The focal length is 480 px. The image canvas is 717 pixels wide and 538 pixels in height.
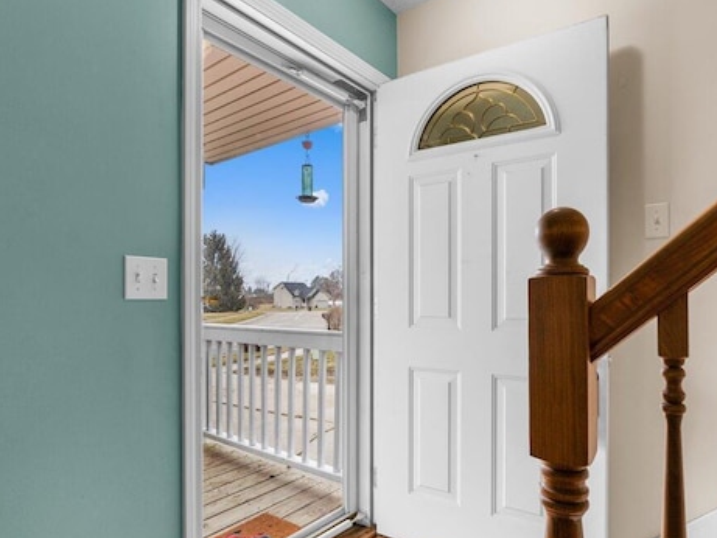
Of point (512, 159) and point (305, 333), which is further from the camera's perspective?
point (305, 333)

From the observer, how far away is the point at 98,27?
1234 millimetres

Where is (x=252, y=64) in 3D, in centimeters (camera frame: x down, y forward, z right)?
(-78, 187, -40)

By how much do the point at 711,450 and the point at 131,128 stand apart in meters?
2.02

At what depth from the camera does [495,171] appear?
1.84m

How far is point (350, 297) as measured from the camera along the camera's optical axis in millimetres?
2271

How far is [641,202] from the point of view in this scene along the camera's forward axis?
5.56 ft

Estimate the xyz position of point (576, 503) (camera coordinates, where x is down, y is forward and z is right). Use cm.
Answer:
(33, 65, 30)

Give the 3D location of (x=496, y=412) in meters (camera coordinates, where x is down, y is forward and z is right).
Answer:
(0.54, 1.78, 0.52)

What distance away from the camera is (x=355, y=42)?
208 cm

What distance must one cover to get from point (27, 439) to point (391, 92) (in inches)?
71.6

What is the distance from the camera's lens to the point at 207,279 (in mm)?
2315

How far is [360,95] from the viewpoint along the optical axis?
7.36ft

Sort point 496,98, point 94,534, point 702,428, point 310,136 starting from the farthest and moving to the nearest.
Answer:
point 310,136
point 496,98
point 702,428
point 94,534

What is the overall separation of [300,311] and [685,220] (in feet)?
6.01

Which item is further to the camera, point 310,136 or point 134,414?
point 310,136

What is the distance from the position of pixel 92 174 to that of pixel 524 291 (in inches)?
56.0

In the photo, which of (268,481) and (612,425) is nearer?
(612,425)

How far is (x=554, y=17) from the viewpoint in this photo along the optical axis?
1.91 meters

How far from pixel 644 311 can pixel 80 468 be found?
1.25m

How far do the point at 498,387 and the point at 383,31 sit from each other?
5.46 feet

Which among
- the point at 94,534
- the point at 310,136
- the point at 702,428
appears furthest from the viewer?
the point at 310,136

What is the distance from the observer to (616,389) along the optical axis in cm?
171
